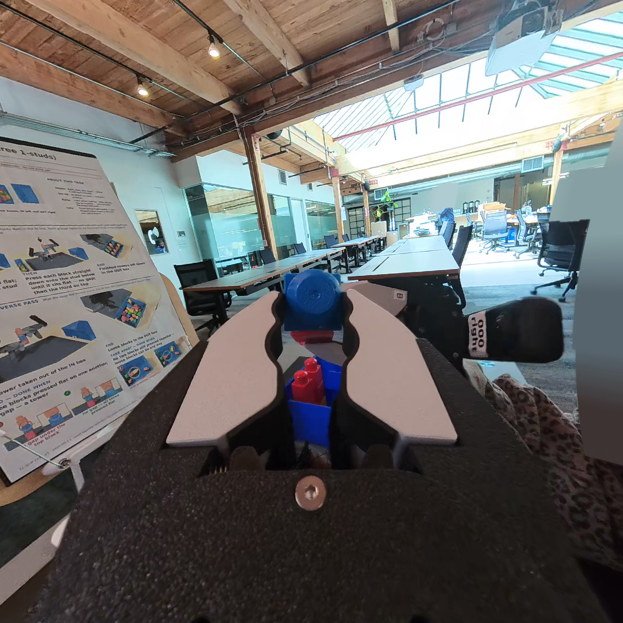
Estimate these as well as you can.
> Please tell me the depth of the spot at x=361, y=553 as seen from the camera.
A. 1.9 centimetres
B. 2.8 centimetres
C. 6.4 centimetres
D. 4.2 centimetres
D
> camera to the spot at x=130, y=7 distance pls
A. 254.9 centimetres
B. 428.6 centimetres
A
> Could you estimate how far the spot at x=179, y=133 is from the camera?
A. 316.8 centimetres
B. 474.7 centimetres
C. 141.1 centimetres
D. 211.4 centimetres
B
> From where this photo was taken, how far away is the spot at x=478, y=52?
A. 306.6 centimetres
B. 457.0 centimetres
A
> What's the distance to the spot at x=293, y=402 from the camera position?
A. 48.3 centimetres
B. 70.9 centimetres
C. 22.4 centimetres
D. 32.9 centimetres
A
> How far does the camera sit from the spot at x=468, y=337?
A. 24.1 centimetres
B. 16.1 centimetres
A
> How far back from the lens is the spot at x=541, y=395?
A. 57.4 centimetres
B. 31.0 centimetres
B
